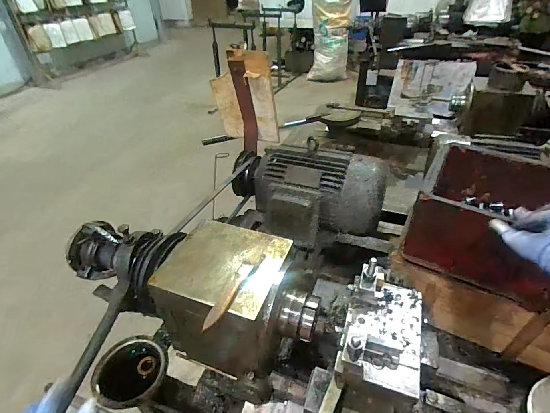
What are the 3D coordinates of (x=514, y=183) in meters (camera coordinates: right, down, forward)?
(0.498, -0.047, 0.657)

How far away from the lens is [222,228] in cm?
53.8

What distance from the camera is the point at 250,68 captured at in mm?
847

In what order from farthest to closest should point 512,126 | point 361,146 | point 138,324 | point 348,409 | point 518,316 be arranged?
point 361,146, point 512,126, point 138,324, point 518,316, point 348,409

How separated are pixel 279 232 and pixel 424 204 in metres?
0.303

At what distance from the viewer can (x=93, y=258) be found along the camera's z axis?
23.19 inches

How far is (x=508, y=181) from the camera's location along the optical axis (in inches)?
26.18

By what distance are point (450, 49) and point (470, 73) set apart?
0.768 ft

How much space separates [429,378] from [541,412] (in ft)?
0.473

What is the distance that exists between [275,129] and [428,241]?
0.583 m

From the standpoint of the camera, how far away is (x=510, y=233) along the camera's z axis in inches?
15.49

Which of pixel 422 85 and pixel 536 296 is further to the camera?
pixel 422 85

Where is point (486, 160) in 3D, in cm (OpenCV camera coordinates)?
(45.7, -9.9, 68.5)

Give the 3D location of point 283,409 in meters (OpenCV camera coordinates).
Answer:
(0.015, 0.358, 0.559)

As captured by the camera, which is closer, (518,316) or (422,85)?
(518,316)

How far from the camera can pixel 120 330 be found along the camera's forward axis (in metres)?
0.882

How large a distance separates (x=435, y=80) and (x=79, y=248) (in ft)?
9.027

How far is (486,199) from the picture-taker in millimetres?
705

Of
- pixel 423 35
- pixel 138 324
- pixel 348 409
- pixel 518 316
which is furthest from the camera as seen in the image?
pixel 423 35

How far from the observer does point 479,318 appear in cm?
64.4

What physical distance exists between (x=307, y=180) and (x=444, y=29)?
2366mm

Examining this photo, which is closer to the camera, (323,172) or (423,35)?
(323,172)

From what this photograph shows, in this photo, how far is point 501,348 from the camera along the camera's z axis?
24.75 inches
